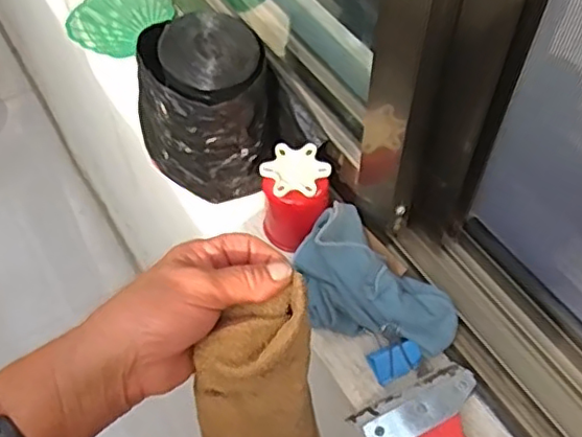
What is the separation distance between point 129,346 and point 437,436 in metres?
0.256

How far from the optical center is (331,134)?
0.538 meters

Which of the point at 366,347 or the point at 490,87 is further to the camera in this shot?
the point at 366,347

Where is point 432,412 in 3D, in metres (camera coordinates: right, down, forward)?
(0.104, 0.143, 0.473)

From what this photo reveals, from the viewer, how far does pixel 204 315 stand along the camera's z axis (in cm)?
32.8

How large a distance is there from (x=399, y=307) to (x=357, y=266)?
45 mm

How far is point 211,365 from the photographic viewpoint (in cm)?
34.2

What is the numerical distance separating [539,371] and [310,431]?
0.192 metres

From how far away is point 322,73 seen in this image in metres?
0.570

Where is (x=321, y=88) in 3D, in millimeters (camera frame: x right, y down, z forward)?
(27, -114, 561)

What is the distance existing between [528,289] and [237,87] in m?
0.278

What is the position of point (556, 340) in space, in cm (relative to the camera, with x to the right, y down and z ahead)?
(20.3, 9.3, 49.3)

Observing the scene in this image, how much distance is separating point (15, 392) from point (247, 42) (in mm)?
332

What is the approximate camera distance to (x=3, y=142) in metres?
1.879

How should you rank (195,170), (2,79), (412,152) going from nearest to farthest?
(412,152) → (195,170) → (2,79)

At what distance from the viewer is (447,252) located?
1.752ft

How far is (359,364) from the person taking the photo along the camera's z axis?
509 mm

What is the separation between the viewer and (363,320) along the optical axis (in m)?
0.494

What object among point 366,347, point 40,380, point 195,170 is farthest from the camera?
point 195,170

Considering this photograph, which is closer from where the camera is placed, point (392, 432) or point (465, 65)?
point (465, 65)

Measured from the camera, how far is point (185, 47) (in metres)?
0.522

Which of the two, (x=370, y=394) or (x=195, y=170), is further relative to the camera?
(x=195, y=170)

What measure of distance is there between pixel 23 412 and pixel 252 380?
0.384 ft
